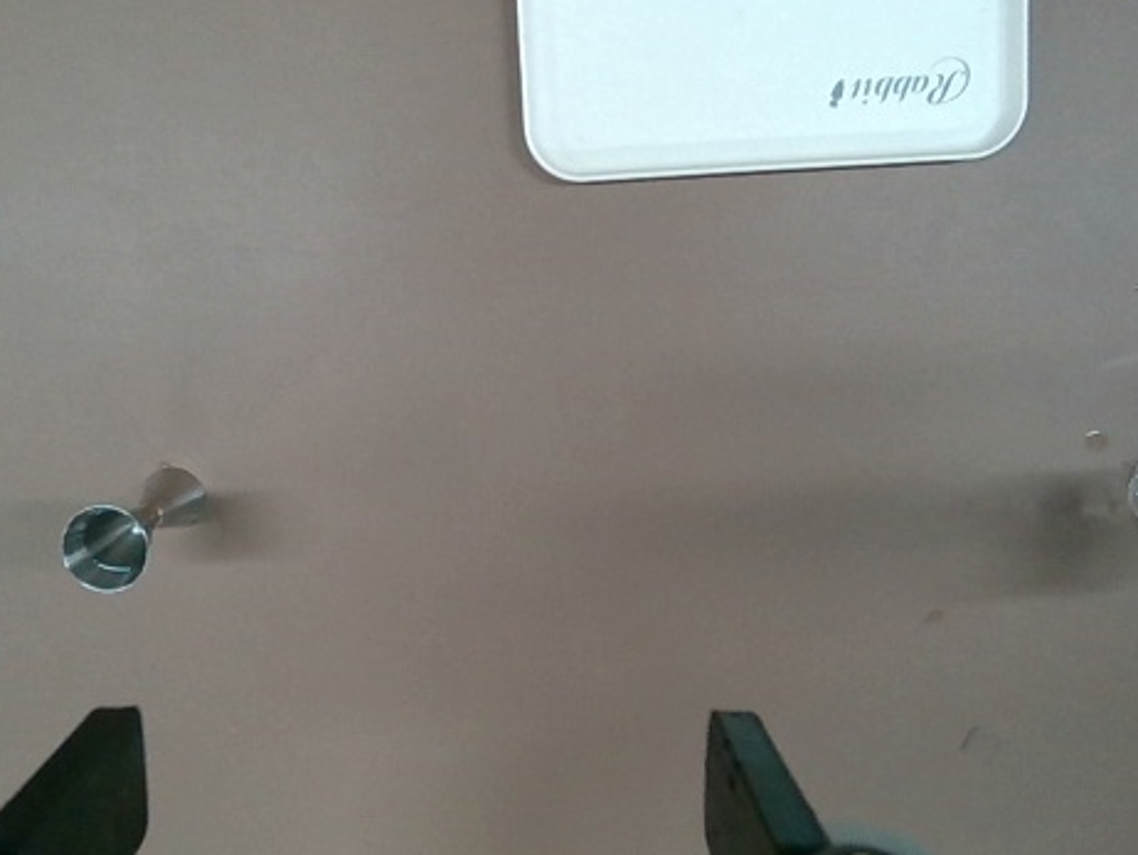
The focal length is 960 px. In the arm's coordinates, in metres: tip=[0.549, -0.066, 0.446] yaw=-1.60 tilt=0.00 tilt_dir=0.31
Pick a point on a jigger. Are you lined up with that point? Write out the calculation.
Jigger: pixel (109, 538)
Spot straight below the gripper: (471, 444)
Error right in the image ~ -0.204 m
Error up in the image ~ -0.040 m
Image right, in the arm's axes = (cos(yaw), sin(yaw)) = (cos(-1.60), sin(-1.60)) = (-0.029, -1.000)
Image up, in the arm's axes = (-sin(yaw), cos(yaw)) = (1.000, -0.029)
Move = error right * image right + error up * image up = -0.204 * (-0.029, -1.000) + (-0.040) * (1.000, -0.029) = (-0.034, 0.205) m
Target = tip + move = (0.549, -0.066) + (-0.034, 0.205) = (0.515, 0.139) m
Distance to move = sqrt((-0.034)**2 + 0.205**2) = 0.208 m
Lined up (within 0.02 m)? 0.208 >= 0.02, so no
